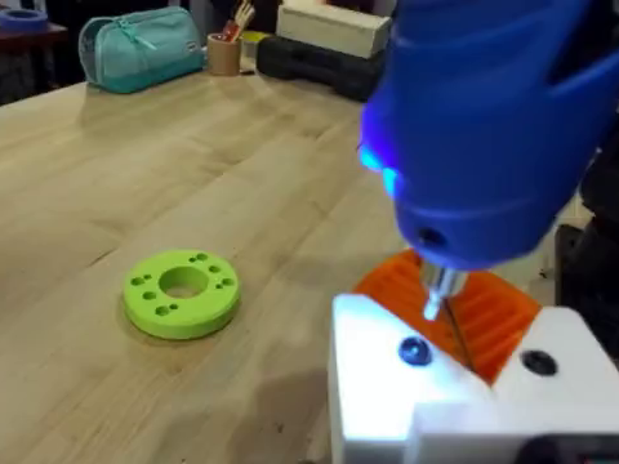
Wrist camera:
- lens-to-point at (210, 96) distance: 73 centimeters
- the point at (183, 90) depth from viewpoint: 73 centimeters
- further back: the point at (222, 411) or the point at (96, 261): The point at (96, 261)
